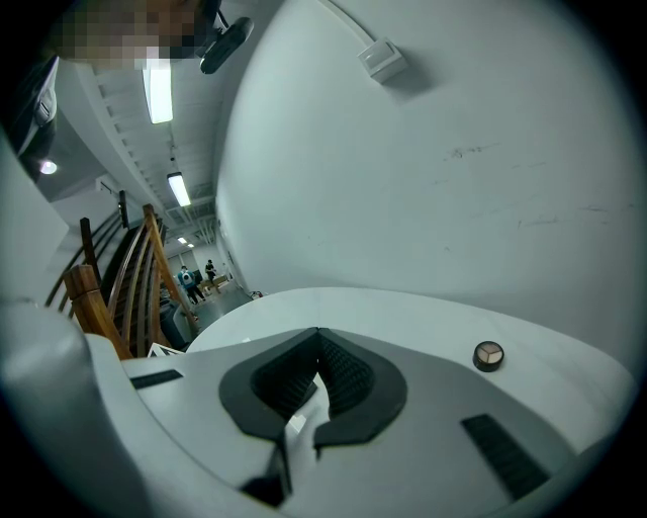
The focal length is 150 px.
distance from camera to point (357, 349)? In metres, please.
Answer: 0.077
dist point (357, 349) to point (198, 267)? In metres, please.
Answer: 5.842
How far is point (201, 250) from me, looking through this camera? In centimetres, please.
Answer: 434.7
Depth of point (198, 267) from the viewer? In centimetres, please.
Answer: 425.2
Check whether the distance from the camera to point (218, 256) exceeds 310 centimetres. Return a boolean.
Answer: true
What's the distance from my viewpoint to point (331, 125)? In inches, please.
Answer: 15.3
